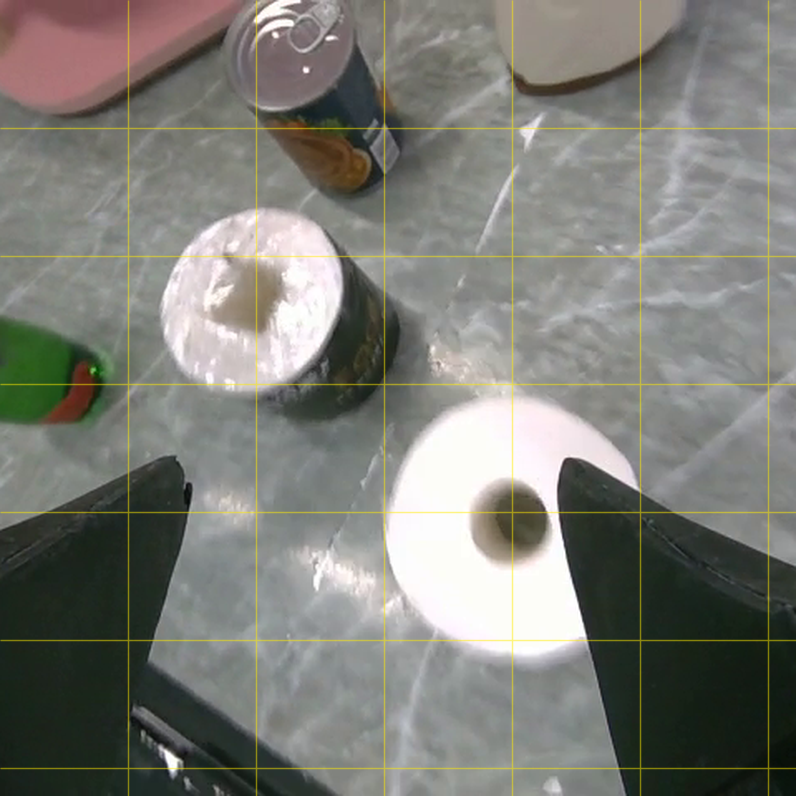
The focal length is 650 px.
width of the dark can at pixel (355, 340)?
Approximately 5 inches.
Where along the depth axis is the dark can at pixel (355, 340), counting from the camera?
Approximately 14 inches.
